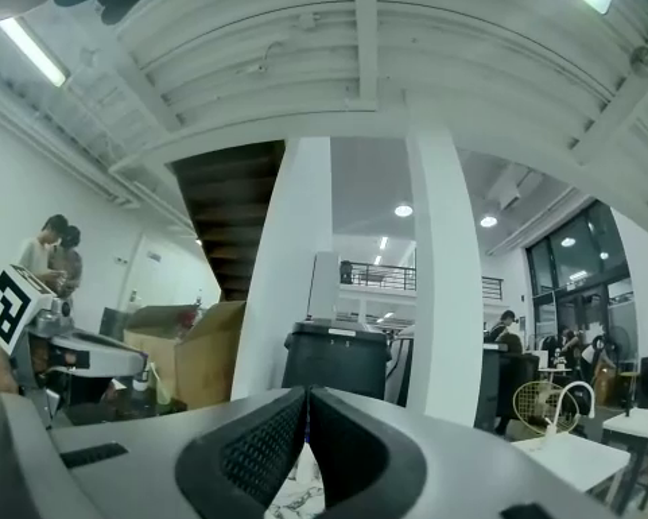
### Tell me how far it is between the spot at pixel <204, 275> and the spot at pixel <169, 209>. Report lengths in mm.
~1767 mm

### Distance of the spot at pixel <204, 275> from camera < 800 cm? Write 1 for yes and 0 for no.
1

